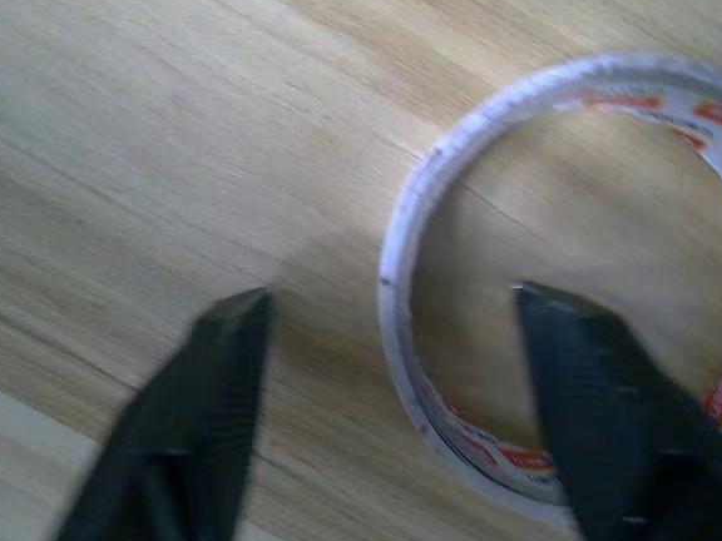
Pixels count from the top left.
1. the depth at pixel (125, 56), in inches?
3.9 in
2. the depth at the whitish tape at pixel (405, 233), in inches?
3.4 in
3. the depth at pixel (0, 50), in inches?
3.9 in
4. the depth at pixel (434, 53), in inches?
3.9 in
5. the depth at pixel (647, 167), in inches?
4.0 in
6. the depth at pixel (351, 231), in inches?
4.1 in
